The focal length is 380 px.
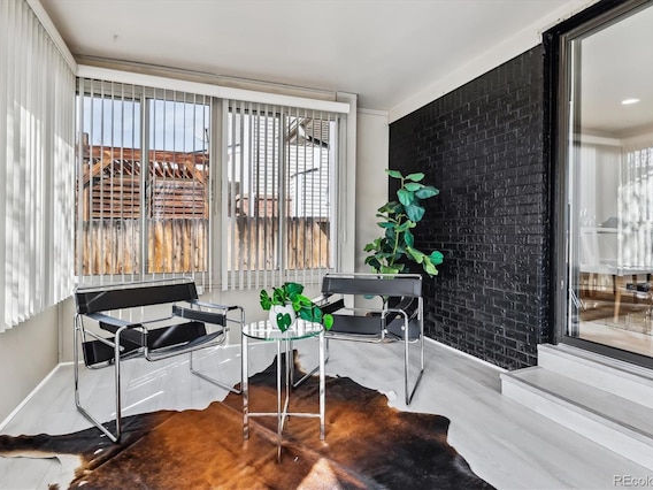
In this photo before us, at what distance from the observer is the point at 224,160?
3.89 metres

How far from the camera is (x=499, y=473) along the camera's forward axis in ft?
6.11

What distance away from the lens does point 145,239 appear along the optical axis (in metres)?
3.59

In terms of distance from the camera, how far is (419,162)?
172 inches

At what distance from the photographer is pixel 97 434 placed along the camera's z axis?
2.16 metres

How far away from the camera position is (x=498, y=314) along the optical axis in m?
3.28

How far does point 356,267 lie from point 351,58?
2379 millimetres

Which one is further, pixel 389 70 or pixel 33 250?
pixel 389 70

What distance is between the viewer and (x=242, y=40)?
10.6ft

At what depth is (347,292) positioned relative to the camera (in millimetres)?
3233

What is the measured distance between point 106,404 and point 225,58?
3.04m

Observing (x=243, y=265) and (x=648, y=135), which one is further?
(x=243, y=265)

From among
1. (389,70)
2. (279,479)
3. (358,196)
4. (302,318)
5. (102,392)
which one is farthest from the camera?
(358,196)

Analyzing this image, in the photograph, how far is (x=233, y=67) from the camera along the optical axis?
3733 mm

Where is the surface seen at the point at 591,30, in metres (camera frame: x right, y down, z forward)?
(1.85, -1.50, 2.70)

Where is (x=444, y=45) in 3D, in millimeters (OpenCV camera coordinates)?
(1015, -1724, 3308)

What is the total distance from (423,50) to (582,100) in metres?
1.34

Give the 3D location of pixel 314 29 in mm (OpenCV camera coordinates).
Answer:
(-99, -1723, 3041)

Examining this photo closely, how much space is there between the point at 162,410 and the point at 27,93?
222 centimetres

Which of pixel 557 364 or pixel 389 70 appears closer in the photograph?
pixel 557 364

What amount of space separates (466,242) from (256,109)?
2.52 meters

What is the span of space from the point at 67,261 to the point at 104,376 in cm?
100

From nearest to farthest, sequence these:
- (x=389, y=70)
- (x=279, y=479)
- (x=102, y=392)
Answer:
(x=279, y=479) → (x=102, y=392) → (x=389, y=70)
